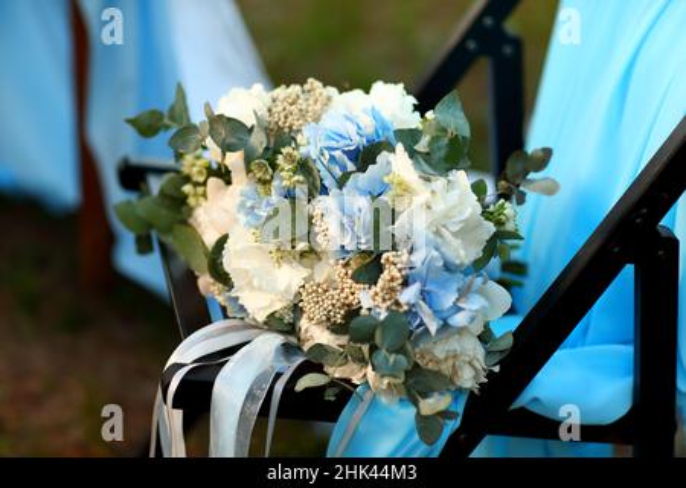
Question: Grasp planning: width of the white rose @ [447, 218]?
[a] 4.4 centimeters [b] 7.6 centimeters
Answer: b

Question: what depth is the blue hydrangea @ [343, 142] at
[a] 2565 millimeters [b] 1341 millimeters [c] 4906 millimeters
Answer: b

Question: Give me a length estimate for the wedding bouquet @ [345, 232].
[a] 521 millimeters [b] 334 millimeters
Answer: b

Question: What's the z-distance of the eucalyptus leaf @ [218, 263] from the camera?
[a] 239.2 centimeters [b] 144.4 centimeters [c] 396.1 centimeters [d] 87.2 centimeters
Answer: b

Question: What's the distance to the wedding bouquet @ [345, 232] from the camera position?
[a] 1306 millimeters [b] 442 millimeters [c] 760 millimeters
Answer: a

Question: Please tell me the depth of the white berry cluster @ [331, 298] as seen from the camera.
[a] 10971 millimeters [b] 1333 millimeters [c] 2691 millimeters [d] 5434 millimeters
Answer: b

